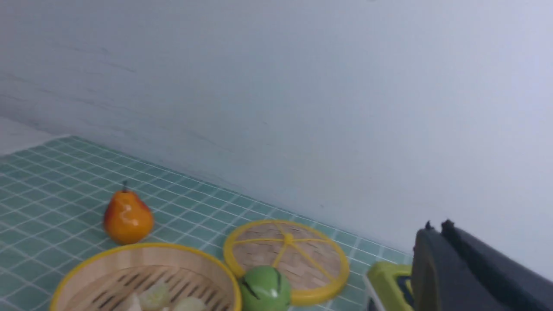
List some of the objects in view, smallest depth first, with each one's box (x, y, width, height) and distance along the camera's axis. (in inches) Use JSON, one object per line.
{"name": "round wooden tray", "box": [50, 243, 192, 68], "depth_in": 20.7}
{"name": "green box", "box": [364, 261, 49, 50], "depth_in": 21.3}
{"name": "orange pear", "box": [104, 181, 50, 63], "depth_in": 24.6}
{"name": "round wooden tray", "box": [223, 220, 126, 85], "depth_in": 25.3}

